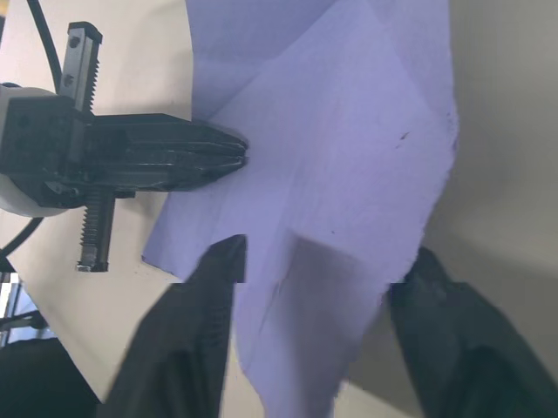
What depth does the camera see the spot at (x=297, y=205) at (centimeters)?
The camera is 10.9 centimeters from the spot at (x=297, y=205).

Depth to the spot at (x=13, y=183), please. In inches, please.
5.7 inches.

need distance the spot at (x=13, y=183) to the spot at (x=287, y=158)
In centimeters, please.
Straight line: 11.7 centimeters.

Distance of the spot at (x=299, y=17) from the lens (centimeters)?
Roughly 13.3 centimeters.

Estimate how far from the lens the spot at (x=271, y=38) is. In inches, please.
I'd say 5.6 inches.

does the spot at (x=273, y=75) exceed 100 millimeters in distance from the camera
yes

